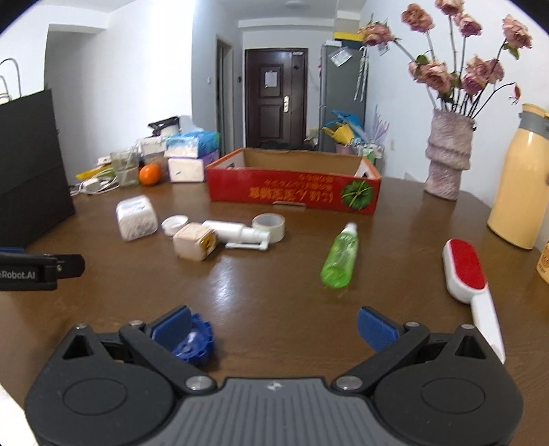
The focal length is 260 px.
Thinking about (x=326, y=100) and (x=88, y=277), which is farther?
(x=326, y=100)

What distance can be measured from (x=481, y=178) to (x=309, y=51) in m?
4.342

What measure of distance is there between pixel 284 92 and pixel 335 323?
15.774 feet

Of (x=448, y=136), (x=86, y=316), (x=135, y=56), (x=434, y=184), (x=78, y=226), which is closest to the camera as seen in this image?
(x=86, y=316)

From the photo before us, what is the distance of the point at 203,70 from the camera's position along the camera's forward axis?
2500 millimetres

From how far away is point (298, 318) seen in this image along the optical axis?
0.239 meters

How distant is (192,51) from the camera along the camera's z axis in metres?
2.096

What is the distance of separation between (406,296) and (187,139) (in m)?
0.574

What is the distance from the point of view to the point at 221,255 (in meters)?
0.332

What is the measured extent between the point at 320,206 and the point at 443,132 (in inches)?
16.03

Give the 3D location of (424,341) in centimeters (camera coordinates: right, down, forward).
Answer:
(5.2, 3.2, 7.4)

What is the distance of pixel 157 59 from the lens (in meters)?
2.105

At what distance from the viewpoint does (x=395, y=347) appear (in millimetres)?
72

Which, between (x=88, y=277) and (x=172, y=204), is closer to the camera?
(x=88, y=277)

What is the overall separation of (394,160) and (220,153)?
2787mm

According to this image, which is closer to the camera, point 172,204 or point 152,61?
point 172,204

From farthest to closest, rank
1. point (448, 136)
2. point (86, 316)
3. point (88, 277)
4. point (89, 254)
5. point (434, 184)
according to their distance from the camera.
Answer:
point (434, 184) > point (448, 136) > point (89, 254) > point (88, 277) > point (86, 316)

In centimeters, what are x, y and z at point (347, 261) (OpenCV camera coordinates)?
(7.9, 1.5, 27.6)

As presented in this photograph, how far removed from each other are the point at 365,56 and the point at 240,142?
2728 millimetres

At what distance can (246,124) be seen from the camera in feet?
14.635

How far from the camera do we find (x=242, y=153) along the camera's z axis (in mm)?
648

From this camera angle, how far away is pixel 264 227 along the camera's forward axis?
0.347 meters

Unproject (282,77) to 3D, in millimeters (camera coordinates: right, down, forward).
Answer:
(124, -3107, 3896)
